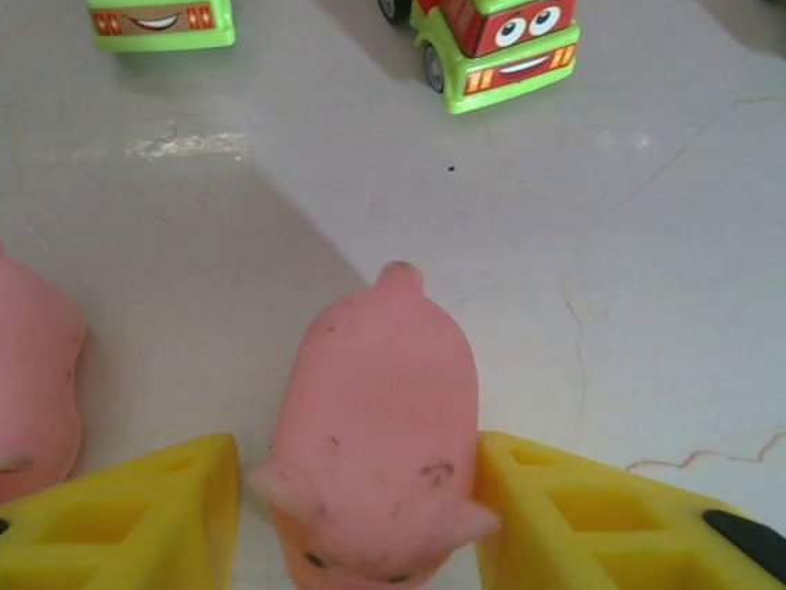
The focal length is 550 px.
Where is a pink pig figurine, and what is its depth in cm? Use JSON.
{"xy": [366, 475], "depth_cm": 7.1}
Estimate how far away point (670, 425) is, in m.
0.098
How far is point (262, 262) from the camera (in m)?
0.108
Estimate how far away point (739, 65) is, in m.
0.123
